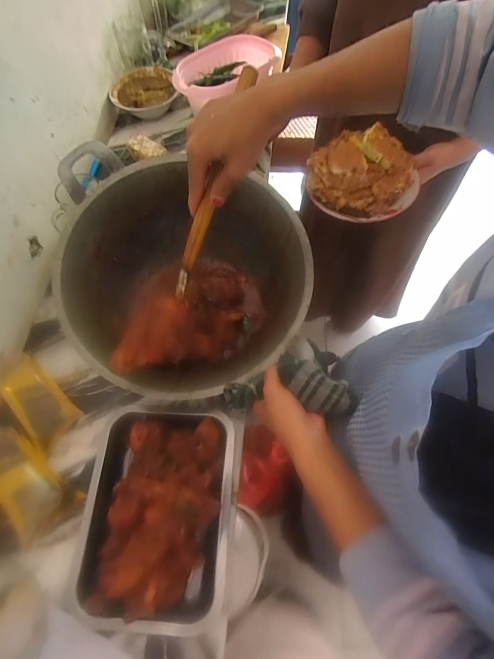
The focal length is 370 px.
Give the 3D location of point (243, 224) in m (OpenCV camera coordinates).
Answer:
(-0.006, -0.168, 0.588)

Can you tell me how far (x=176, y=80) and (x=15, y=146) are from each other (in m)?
0.353

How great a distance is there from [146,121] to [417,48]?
0.740 metres

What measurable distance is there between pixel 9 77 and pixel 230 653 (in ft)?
3.753

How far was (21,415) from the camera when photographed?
21.38 inches

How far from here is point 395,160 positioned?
2.010ft

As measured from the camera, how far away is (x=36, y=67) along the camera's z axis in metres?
0.597

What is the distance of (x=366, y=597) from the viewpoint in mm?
309

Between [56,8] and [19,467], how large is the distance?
2.533 ft

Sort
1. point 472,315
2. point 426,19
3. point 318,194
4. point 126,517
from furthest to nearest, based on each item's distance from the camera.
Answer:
point 318,194 → point 126,517 → point 426,19 → point 472,315

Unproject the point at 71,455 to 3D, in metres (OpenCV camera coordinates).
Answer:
(-0.256, 0.183, 0.533)

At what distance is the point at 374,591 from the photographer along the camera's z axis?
30.8 centimetres

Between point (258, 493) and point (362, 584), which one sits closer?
point (362, 584)

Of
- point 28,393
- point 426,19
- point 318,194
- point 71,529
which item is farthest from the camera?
point 318,194

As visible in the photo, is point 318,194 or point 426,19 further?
point 318,194

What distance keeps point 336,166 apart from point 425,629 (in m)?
0.623

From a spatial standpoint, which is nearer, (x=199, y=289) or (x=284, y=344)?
(x=284, y=344)

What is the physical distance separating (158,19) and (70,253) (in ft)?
2.877

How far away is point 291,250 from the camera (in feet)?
1.840

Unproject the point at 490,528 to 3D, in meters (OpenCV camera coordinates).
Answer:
(0.122, 0.099, 0.183)

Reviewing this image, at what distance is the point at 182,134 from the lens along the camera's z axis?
0.832m

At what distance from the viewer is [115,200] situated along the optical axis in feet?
1.850

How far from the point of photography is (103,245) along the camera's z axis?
0.573 meters
